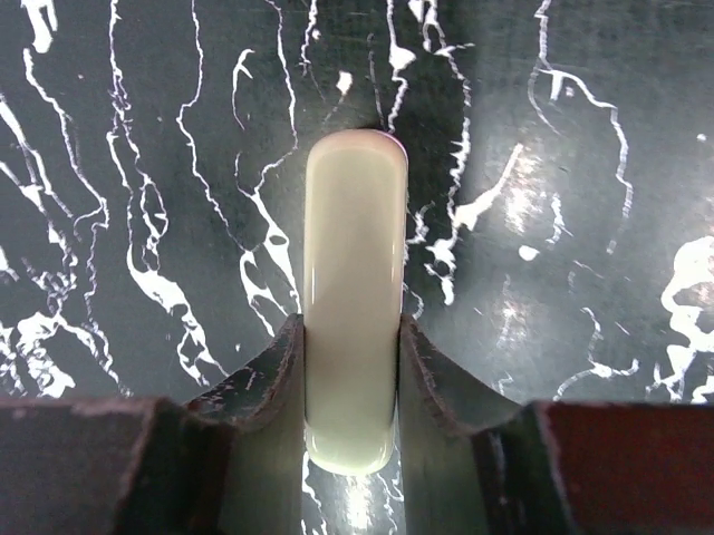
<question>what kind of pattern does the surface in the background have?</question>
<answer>it has jagged white veins running over black, like marble.</answer>
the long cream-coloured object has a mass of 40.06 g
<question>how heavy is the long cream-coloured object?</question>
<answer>40.06 g</answer>
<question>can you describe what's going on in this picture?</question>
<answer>a glossy, cream-coloured long object with rounded ends sits upright in the middle of the view, between two dark gripper fingers. beneath it is a shiny black surface with white marble-like veins, and some light is reflecting off it.</answer>
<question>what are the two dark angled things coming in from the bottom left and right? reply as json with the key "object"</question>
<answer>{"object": "gripper fingers"}</answer>
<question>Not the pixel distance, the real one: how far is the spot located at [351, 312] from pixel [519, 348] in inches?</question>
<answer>3.4</answer>
